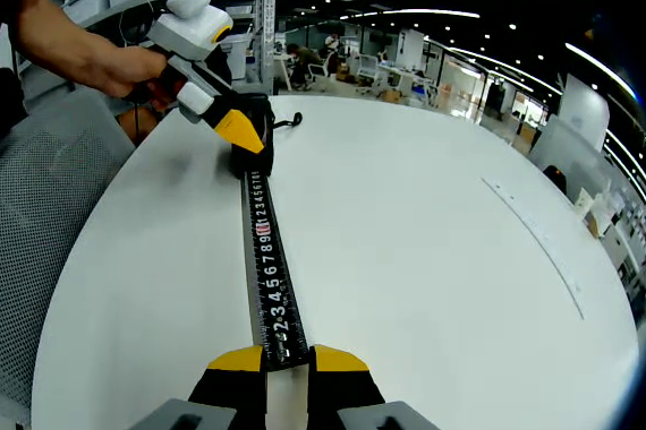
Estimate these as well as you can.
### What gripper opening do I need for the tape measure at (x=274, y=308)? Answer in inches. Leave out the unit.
1

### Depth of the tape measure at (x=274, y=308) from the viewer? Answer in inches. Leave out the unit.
5

